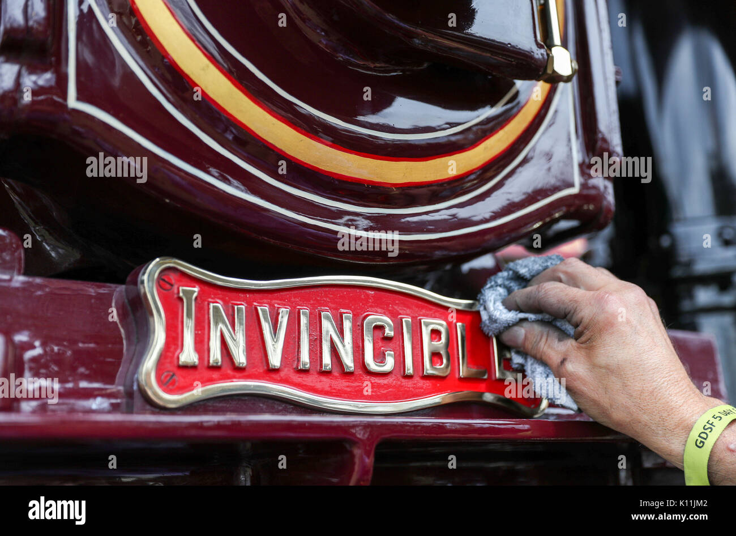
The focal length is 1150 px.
Operator: How long is the red nameplate? Report lengths in centimetres. A rough figure will do. Just the number.
Robot: 33
Operator: What's the length of the vector from the red nameplate located at (315,344) to the microfiber cloth located at (510,318)? Report lengths in centimetres. A rough figure will do. Just the number.
Robot: 19
